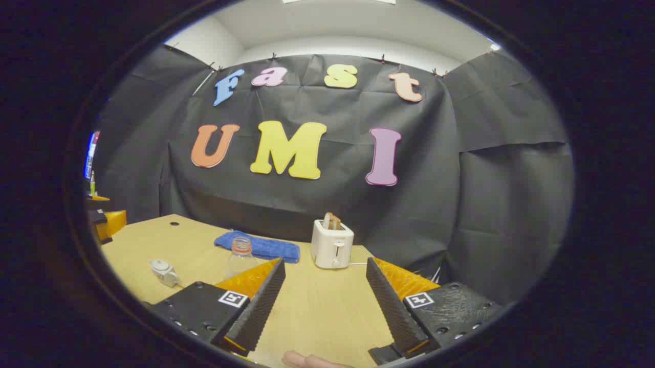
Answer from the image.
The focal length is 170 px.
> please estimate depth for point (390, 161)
It's about 70.1 centimetres away.
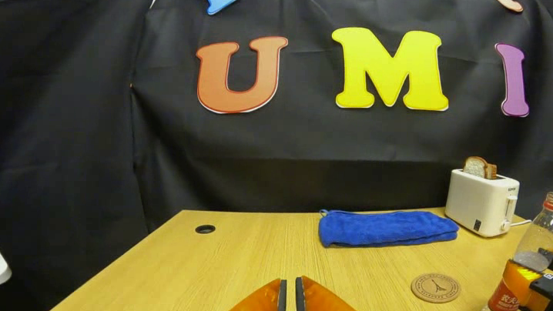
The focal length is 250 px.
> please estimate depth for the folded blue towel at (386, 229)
It's about 48.9 centimetres away.
